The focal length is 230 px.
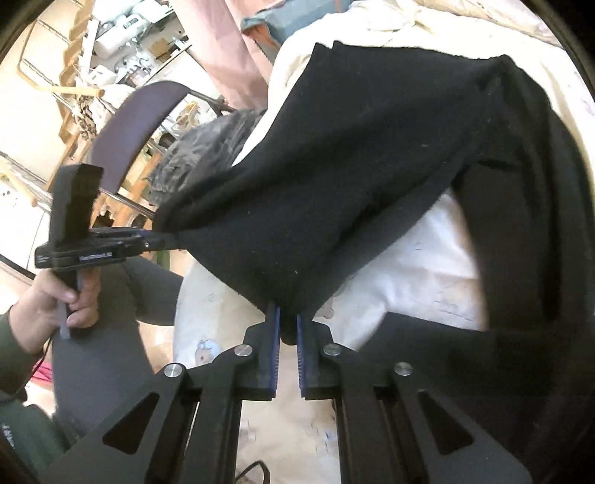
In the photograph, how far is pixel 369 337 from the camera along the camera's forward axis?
159 millimetres

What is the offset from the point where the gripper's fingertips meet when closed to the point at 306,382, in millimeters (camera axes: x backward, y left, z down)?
(59, -5, 11)

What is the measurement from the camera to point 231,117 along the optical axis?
430mm

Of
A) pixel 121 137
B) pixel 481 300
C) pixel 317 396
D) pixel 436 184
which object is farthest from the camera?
pixel 121 137

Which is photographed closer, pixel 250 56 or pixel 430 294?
pixel 430 294

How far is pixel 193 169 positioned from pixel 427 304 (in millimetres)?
393

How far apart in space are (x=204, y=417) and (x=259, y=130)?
1.319ft

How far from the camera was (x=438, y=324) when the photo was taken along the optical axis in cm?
13.7

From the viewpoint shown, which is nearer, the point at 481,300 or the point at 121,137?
the point at 481,300

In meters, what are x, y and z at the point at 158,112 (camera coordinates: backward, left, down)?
(-0.553, 0.416, -0.431)

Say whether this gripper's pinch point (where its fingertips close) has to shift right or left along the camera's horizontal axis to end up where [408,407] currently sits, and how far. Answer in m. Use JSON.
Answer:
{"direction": "right", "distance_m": 0.036}

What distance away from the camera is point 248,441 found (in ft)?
0.524

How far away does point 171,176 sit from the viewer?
396mm

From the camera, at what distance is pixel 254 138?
35.7cm

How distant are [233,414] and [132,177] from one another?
6.194 ft

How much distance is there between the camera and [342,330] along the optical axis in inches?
6.83

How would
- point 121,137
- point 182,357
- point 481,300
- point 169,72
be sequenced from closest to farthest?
point 481,300 → point 182,357 → point 121,137 → point 169,72

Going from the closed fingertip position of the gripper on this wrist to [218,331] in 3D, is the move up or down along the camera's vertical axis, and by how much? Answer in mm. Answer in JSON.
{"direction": "down", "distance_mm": 58}

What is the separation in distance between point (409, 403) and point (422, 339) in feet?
0.346

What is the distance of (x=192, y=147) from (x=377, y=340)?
1.531 feet

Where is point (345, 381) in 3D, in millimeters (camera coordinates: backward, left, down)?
(-65, -19, 44)

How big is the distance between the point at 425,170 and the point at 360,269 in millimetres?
109

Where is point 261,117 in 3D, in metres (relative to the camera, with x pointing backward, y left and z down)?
(-0.408, 0.054, -0.261)

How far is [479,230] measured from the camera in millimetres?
144

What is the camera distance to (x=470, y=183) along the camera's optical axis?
6.19 inches

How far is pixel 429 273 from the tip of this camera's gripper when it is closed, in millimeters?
117

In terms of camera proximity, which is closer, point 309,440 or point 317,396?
point 317,396
